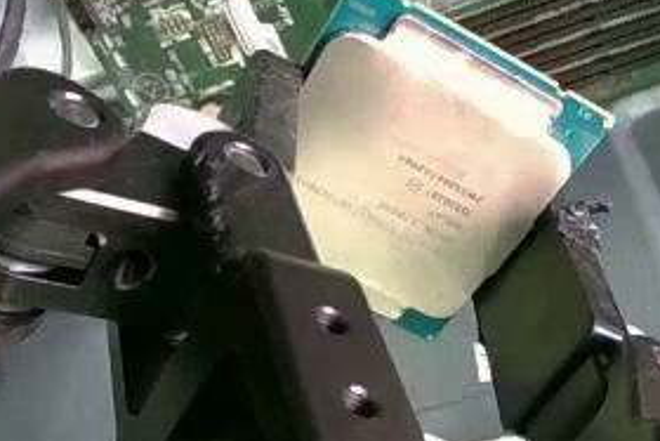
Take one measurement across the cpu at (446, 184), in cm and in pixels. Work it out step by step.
True span ≈ 4.2 cm
Edge pixels: (300, 99), (526, 231)
Apparent span = √((526 - 300)² + (231 - 99)²) = 262 px
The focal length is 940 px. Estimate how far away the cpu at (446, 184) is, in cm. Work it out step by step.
Depth = focal length · true span / apparent span = 940 · 4.2 / 262 = 15.1 cm
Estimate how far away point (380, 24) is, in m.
0.136
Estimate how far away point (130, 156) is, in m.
0.111
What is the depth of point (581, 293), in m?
0.133
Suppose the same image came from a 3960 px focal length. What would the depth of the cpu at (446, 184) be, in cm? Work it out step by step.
Depth = focal length · true span / apparent span = 3960 · 4.2 / 262 = 63.5 cm
